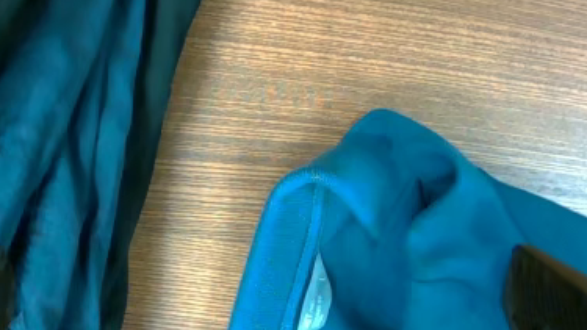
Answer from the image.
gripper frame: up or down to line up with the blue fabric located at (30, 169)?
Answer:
Down.
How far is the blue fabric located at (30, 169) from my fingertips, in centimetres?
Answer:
12.7 cm.
